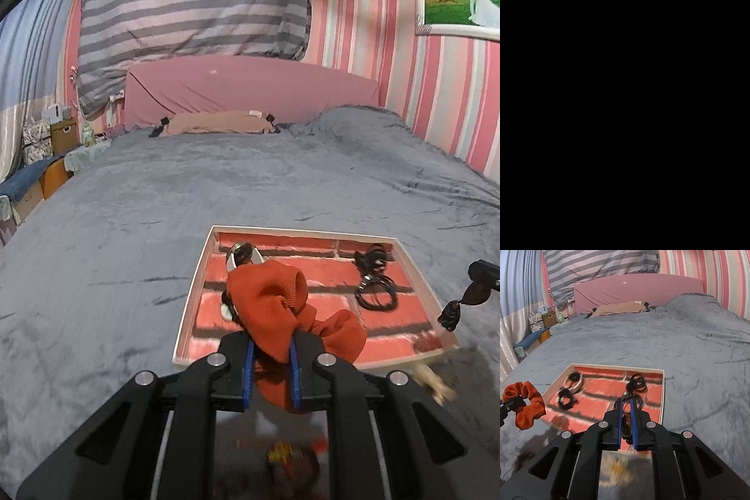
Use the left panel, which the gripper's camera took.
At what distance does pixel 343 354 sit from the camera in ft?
0.310

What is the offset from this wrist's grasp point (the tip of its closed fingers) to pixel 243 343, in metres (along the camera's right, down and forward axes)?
(-0.014, 0.000, -0.042)

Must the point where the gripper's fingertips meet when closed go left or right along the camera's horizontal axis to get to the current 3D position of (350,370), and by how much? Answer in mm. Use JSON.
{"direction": "right", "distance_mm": 21}

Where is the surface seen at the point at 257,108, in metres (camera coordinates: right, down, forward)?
(0.037, -1.010, 1.483)

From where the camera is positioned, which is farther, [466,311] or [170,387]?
[466,311]

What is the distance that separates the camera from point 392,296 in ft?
0.982

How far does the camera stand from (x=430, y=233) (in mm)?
462

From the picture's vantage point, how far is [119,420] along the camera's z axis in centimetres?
4.7

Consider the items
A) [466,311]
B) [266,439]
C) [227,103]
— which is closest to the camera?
[266,439]

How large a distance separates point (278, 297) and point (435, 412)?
0.076m

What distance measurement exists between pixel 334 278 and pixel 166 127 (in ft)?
4.576

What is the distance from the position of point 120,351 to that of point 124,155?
887 millimetres

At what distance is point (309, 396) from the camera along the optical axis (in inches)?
2.32

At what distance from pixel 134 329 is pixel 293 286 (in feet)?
0.762

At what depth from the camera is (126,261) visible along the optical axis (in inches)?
13.83

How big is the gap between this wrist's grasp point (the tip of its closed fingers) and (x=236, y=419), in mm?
134

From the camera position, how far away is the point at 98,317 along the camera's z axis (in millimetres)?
259

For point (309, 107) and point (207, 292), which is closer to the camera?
point (207, 292)

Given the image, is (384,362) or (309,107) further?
(309,107)

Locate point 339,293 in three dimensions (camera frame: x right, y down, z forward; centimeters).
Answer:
(12.5, 6.2, 31.4)

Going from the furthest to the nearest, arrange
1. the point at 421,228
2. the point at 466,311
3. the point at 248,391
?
1. the point at 421,228
2. the point at 466,311
3. the point at 248,391

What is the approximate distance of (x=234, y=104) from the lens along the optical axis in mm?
1454

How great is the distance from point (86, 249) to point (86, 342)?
210 mm

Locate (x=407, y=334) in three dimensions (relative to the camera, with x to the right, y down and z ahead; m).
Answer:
(0.207, 0.113, 0.249)

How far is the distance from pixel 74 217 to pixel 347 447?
63.1cm

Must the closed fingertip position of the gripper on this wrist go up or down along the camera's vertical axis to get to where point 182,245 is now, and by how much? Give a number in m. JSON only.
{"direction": "up", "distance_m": 0.043}

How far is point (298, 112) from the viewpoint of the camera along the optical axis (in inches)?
59.36
